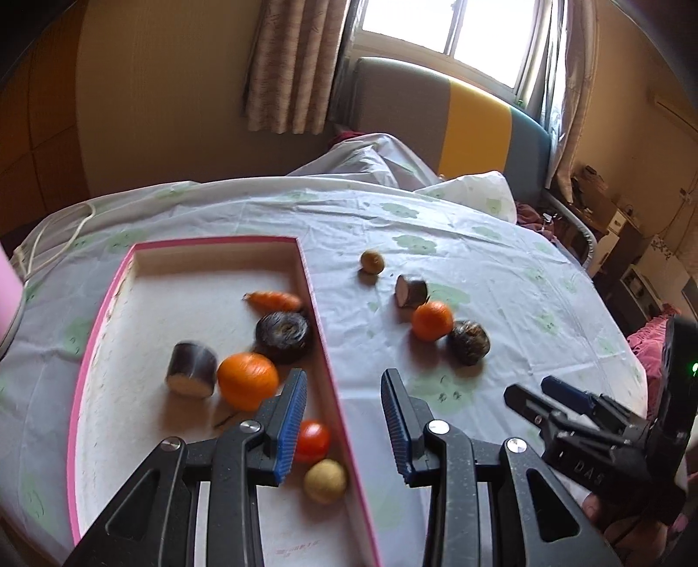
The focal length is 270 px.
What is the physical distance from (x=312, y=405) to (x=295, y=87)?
103.8 centimetres

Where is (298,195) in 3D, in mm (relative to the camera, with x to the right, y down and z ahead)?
(-69, -170, 391)

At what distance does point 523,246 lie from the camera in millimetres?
451

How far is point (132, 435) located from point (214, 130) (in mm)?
1246

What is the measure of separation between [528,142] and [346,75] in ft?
3.122

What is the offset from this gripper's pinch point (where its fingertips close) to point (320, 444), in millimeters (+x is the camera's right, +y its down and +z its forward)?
(-13, 49, 14)

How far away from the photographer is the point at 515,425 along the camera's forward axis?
7.54 inches

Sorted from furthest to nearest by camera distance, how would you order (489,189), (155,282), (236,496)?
(489,189), (155,282), (236,496)

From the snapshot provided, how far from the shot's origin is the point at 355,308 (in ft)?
0.856

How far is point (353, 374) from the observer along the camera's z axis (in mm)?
210

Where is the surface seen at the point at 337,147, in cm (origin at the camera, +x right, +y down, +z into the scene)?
(-1.5, -44.9, 67.6)

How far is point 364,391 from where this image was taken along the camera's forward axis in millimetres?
201

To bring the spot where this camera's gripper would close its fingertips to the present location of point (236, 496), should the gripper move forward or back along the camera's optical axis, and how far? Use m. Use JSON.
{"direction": "back", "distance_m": 0.081}

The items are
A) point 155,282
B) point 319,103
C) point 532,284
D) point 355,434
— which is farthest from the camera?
point 319,103

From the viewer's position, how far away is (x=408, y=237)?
1.212 ft

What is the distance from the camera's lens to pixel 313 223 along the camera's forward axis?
0.347 m

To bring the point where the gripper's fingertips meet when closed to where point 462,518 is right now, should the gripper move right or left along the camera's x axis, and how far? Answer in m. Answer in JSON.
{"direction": "right", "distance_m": 0.027}

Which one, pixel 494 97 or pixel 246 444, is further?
pixel 494 97

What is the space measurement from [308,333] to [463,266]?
259 millimetres

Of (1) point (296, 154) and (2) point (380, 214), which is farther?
(1) point (296, 154)

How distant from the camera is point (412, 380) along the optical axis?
0.215 meters

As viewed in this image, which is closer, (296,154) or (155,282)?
(155,282)

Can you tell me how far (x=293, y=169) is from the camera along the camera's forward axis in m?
1.084

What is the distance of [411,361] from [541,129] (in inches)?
62.15

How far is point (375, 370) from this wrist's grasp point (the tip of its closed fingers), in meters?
0.092

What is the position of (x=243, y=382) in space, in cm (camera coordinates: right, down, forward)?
(-6.1, 4.8, 15.2)

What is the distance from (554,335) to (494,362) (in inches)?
5.92
